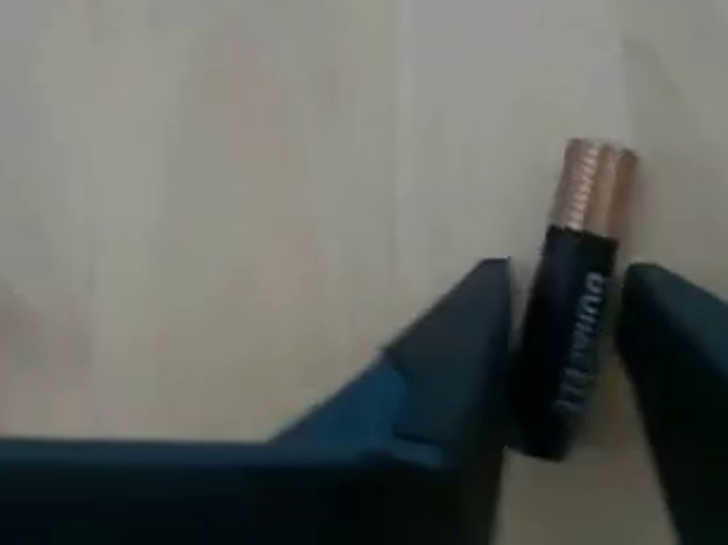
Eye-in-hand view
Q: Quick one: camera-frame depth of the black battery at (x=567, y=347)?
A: 8.9 centimetres
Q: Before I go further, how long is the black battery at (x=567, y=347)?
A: 3.7 centimetres
